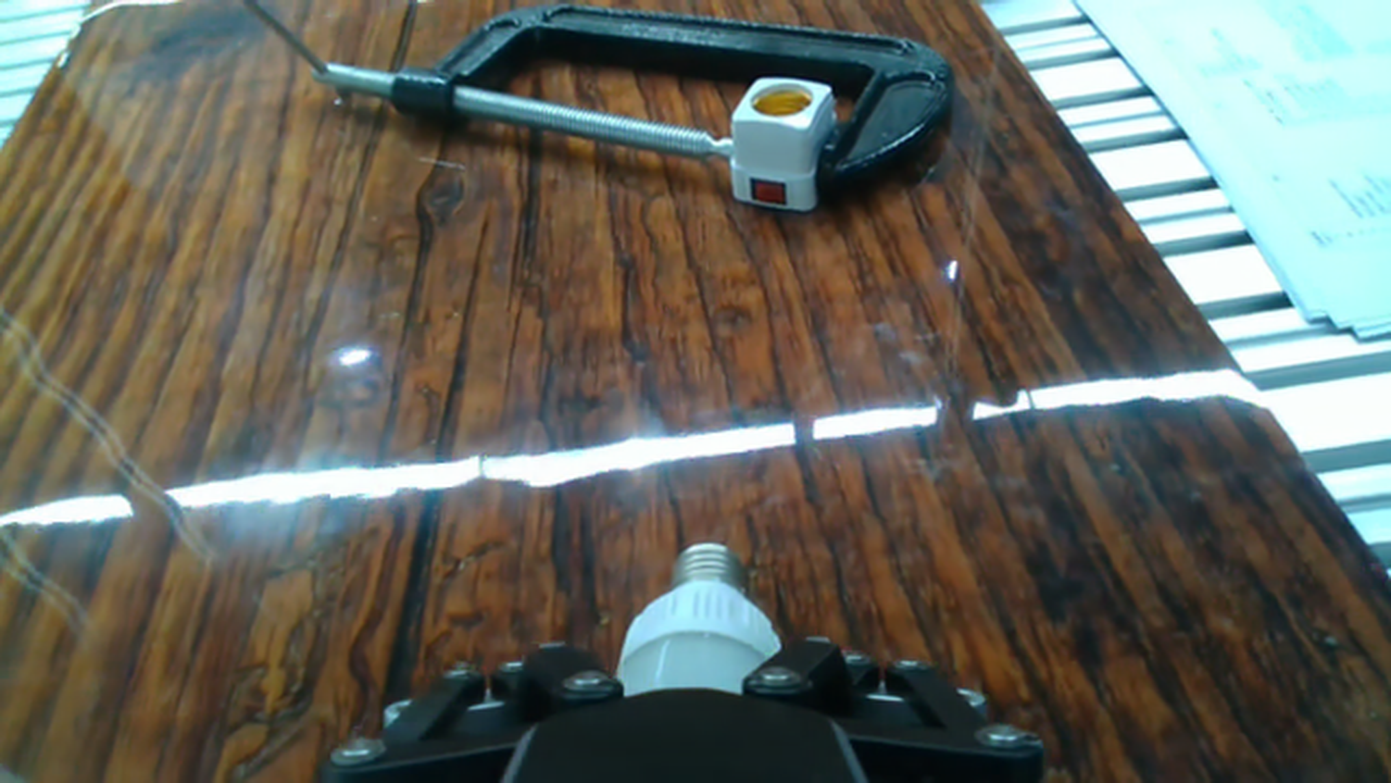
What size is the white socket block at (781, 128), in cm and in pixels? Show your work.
Physical size ≈ 6.1 cm
Endpoints: (772, 207), (788, 80)
Size in pixels = √((788 - 772)² + (207 - 80)²) = 128 px
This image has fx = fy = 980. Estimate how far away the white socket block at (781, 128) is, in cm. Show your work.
Depth = focal length × physical size / size in pixels = 980 × 6.1 / 128 = 46.7 cm
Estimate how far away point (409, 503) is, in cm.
38.2
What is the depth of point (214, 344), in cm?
45.9
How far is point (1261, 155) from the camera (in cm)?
46.4
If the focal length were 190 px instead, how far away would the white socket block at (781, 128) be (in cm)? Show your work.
Depth = focal length × physical size / size in pixels = 190 × 6.1 / 128 = 9.1 cm
